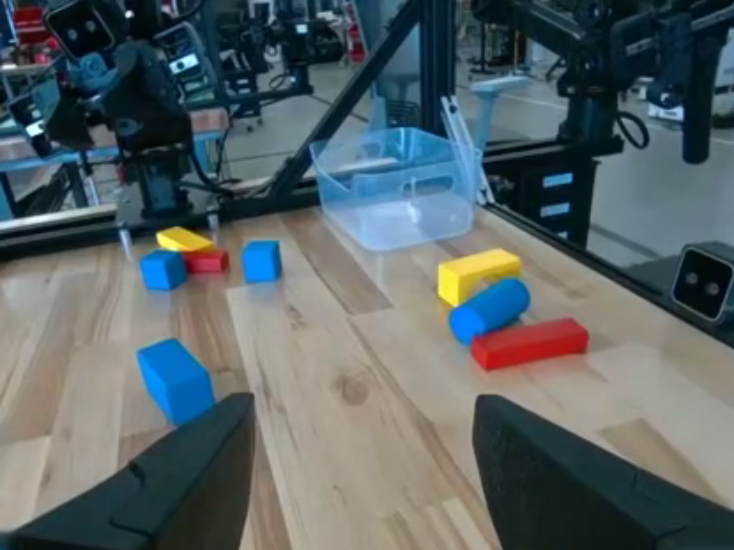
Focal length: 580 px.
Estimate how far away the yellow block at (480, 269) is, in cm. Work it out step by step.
Actual size: about 6.7 cm
Endpoints: (439, 290), (512, 253)
Apparent size = sqrt((512 - 439)^2 + (290 - 253)^2) = 82 px
Depth = focal length * actual size / apparent size = 580 * 6.7 / 82 = 47.4 cm
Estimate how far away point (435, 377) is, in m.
0.388
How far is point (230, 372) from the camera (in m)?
0.420
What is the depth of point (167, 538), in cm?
5.9
